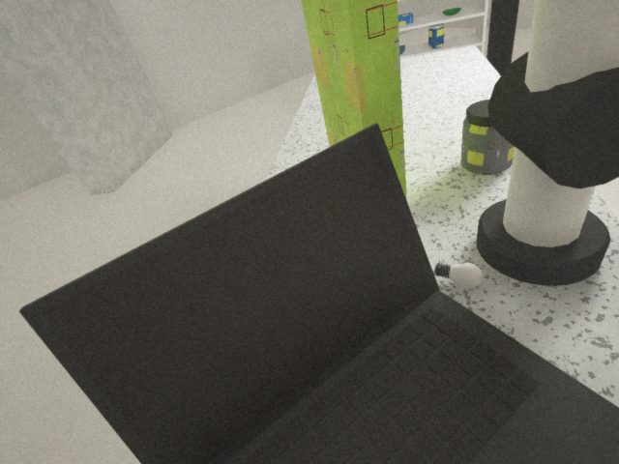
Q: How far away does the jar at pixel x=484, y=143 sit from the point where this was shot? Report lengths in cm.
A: The depth is 51.2 centimeters.
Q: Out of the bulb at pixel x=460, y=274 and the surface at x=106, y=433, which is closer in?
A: The bulb at pixel x=460, y=274, I think.
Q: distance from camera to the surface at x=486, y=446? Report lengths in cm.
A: The surface at x=486, y=446 sits about 26.4 centimeters away.
